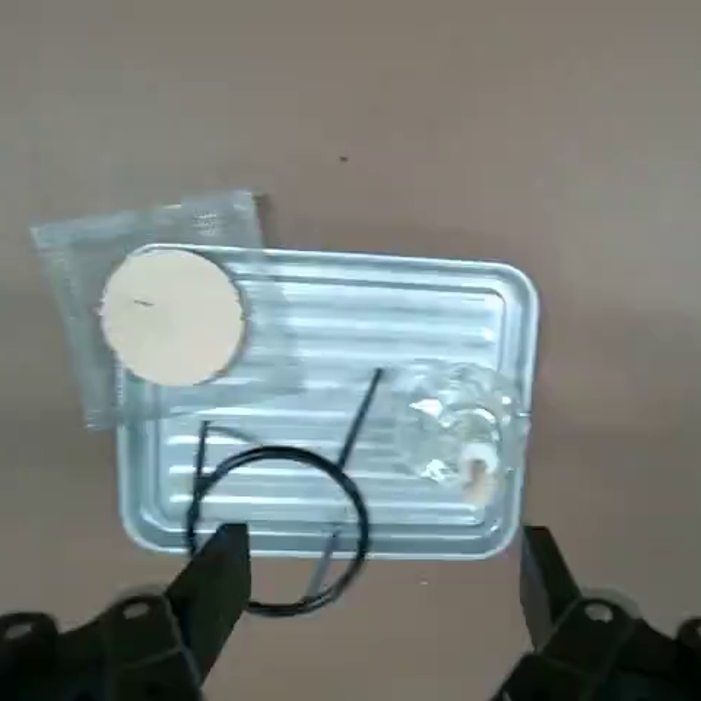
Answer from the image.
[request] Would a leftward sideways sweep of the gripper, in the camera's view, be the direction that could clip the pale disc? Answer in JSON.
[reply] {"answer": "yes"}
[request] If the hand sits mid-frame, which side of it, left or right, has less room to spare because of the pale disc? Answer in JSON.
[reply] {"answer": "left"}
